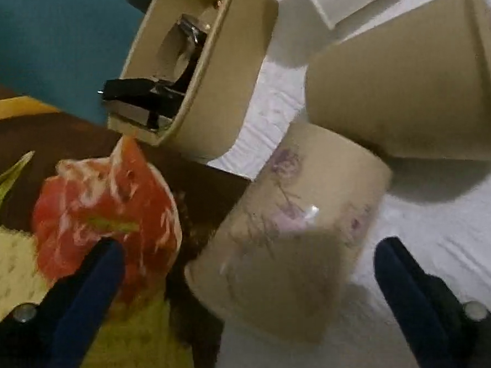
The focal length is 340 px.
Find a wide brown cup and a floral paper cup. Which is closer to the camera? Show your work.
Wide brown cup: pixel (412, 80), depth ≈ 10.7 cm
Floral paper cup: pixel (288, 232), depth ≈ 13.0 cm
Comparison: 10.7 < 13.0
Answer: wide brown cup
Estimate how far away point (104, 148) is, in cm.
16.0
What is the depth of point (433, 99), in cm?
10.3
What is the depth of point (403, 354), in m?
0.127
